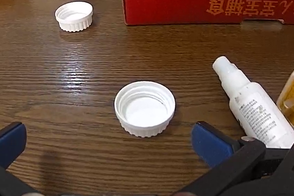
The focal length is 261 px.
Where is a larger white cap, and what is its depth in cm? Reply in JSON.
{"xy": [145, 108], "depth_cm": 17.8}
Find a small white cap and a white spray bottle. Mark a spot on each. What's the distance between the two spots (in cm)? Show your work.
Small white cap: at (74, 15), depth: about 27.9 cm
White spray bottle: at (254, 104), depth: about 15.2 cm
Difference across the image: about 15.4 cm
Depth difference = 27.9 - 15.2 = 12.7 cm
Straight-line distance = sqrt(difference across the image^2 + depth difference^2) = sqrt(15.4^2 + 12.7^2) = 20.0 cm
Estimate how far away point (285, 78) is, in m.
0.199
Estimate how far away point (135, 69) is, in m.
0.226
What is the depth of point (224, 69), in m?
0.186
